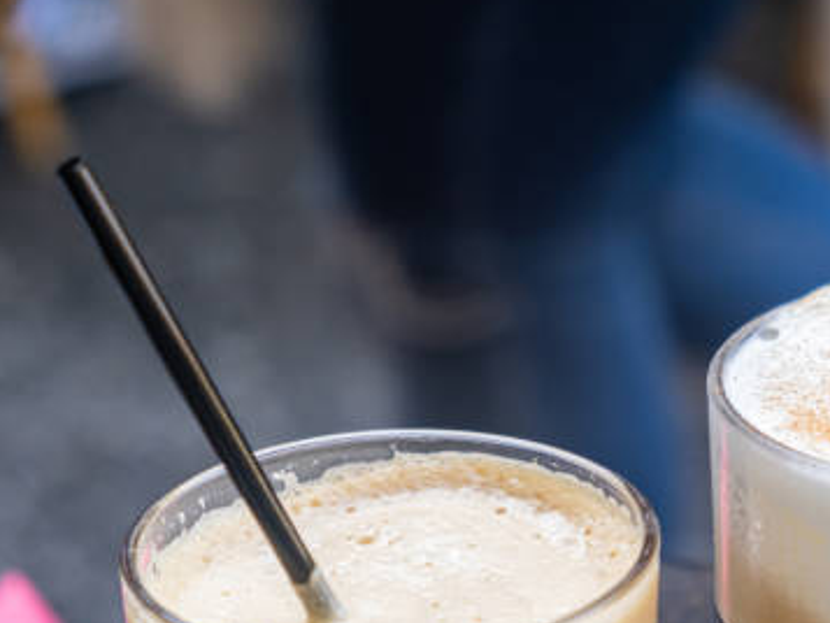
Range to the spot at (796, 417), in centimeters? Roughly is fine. Estimated at 45 centimeters.
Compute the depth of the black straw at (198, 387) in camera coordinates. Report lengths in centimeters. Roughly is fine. The black straw at (198, 387) sits about 41 centimeters away.
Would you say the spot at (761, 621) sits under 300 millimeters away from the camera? Nope
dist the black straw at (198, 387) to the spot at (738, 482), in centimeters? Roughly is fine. Estimated: 9 centimeters.
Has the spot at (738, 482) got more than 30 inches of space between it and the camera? Nope
